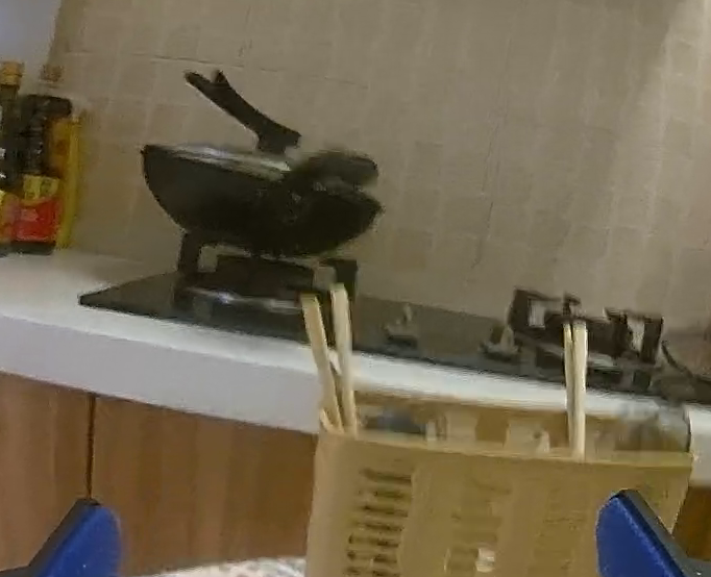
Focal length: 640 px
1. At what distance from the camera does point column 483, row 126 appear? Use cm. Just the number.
105.0
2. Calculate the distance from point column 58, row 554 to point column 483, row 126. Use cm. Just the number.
104.6
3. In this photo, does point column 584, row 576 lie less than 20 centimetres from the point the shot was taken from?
No
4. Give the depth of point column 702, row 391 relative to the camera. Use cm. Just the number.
65.2
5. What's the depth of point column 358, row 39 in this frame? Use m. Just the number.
1.034
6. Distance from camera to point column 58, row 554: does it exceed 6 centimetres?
Yes
